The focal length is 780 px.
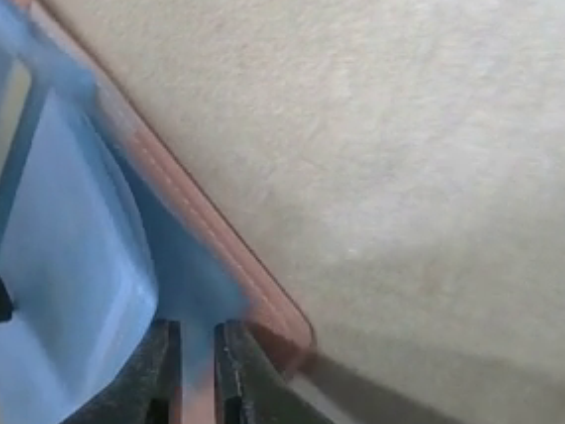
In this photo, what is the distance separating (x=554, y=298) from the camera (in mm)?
115

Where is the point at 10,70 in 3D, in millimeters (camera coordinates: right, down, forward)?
(-63, -33, 178)

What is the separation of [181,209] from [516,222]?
0.228ft

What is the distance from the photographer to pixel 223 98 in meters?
0.149

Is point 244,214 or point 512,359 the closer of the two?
point 512,359

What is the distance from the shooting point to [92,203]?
158 millimetres

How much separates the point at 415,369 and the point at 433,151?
3.7 cm

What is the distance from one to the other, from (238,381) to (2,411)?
121 mm

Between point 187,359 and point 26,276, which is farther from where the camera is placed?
point 26,276

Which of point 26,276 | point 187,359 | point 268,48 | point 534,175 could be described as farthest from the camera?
point 26,276

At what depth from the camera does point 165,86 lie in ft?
0.521

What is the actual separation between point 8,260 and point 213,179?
0.224ft

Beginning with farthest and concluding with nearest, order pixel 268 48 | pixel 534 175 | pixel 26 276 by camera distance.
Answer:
pixel 26 276 > pixel 268 48 > pixel 534 175

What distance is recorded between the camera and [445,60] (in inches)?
4.69

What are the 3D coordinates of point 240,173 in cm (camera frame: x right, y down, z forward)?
(-0.8, -0.7, 15.0)

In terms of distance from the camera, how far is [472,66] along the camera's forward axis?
0.116m

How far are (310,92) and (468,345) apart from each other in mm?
49

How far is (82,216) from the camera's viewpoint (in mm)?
162

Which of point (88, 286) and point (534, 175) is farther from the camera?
point (88, 286)

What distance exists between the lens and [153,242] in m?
0.164

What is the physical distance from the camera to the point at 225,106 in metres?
0.149

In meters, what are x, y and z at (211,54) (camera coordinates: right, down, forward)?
(-0.014, -0.030, 0.149)
